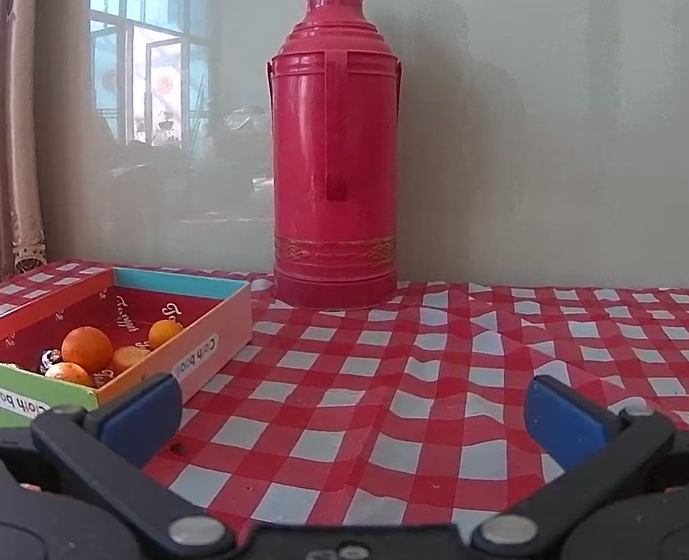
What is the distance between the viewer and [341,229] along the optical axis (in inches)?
22.90

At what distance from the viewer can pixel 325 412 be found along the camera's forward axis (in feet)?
1.259

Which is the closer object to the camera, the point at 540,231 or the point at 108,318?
the point at 108,318

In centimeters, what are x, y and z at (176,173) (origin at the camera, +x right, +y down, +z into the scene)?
(-25.7, -16.1, 77.5)

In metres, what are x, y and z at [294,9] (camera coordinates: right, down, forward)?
(-0.072, -0.377, 0.674)

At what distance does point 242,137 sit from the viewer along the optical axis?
29.03 inches

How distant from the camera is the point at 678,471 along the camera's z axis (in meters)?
0.076

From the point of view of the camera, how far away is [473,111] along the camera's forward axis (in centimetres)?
65.9

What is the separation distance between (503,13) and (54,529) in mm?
721

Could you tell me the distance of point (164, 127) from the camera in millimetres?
760

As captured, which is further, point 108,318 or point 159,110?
point 159,110

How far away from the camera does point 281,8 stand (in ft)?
2.221

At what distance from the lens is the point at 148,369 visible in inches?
13.06

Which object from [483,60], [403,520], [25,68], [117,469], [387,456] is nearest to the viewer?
[117,469]

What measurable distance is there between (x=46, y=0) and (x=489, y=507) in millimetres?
1010

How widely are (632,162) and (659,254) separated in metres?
0.134

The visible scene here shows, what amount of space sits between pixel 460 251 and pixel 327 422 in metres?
0.404

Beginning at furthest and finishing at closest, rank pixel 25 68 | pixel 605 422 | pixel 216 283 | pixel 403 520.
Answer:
pixel 25 68
pixel 216 283
pixel 403 520
pixel 605 422

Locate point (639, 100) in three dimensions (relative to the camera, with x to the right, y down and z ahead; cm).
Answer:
(39.5, -23.6, 60.1)

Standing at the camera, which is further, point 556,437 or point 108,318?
point 108,318

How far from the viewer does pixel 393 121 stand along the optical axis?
1.928ft

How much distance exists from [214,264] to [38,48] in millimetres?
530

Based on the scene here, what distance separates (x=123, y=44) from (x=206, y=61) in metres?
0.163
